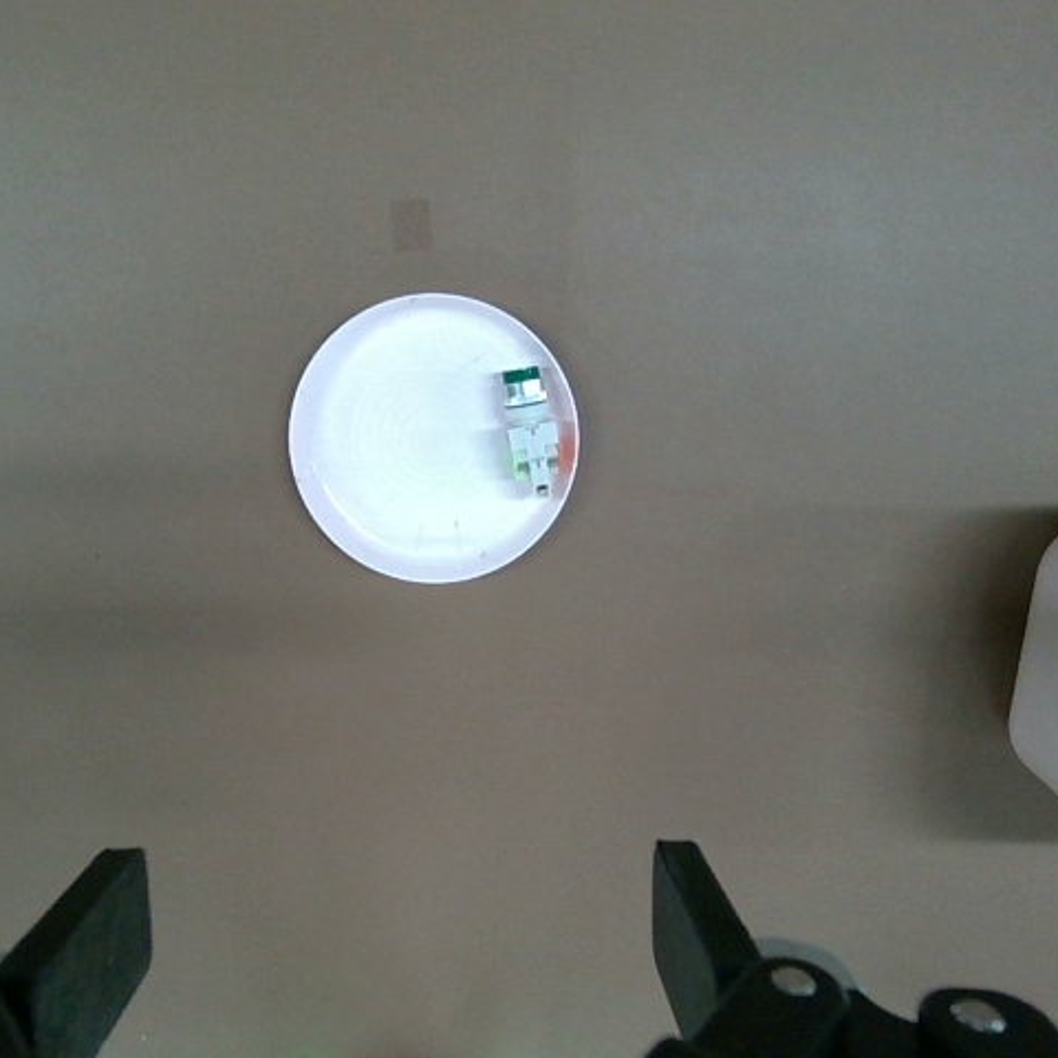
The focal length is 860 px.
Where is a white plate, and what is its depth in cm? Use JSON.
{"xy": [397, 441], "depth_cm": 55.8}
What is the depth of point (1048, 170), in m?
0.53
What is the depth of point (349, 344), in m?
0.54
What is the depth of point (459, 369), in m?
0.55
